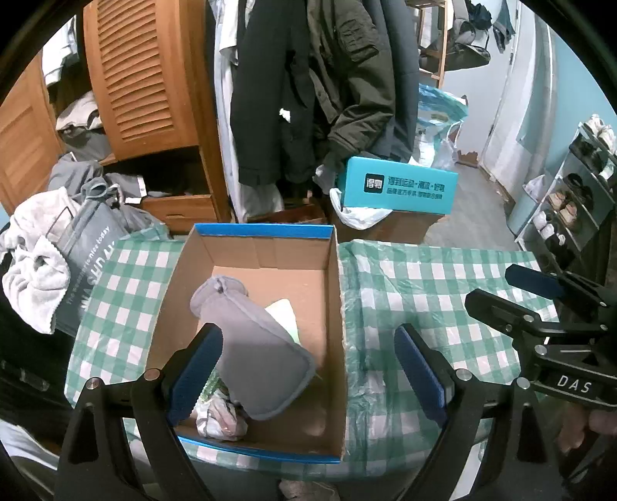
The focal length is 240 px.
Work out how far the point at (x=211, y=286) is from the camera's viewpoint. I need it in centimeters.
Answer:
31.9cm
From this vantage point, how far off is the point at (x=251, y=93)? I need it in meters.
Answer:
0.459m
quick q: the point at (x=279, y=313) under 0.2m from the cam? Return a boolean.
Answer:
false
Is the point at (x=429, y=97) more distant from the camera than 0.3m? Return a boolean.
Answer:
true
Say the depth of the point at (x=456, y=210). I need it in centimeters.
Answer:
115.0cm
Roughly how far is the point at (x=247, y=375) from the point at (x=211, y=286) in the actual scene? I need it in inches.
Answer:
5.6in
